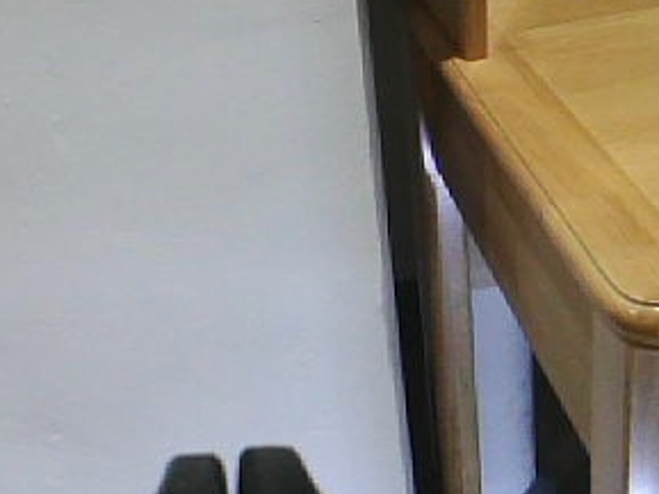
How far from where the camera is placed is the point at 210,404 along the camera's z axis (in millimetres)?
854

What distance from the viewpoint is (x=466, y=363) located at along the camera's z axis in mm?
1117

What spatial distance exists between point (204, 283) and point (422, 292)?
1.039 ft

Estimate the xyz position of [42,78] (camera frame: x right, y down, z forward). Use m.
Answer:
(-0.183, -0.108, 0.710)

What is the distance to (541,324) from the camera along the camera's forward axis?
2.099 feet

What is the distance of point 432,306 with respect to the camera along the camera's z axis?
106.3 centimetres

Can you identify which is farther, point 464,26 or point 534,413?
point 534,413

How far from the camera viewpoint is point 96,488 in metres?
0.882

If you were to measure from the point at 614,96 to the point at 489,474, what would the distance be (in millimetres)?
682

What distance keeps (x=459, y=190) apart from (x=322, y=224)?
98 mm

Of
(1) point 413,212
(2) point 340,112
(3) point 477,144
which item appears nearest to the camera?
(3) point 477,144

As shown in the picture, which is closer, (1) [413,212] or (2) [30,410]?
(2) [30,410]

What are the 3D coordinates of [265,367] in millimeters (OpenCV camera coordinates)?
(-48, 91, 845)

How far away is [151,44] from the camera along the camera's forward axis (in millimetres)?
709

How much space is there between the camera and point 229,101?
735mm

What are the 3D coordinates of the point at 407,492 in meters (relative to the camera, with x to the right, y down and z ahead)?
(0.062, 0.199, 0.923)

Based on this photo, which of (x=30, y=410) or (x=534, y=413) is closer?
(x=30, y=410)

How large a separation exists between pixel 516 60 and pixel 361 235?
0.159 meters

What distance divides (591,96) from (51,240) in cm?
36.4

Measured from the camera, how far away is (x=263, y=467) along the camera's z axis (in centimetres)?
11.6

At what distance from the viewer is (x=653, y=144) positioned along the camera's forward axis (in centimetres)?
61.4

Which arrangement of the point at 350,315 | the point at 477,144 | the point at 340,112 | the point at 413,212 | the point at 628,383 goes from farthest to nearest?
the point at 413,212, the point at 350,315, the point at 340,112, the point at 477,144, the point at 628,383

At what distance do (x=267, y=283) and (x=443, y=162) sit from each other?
15.8 centimetres
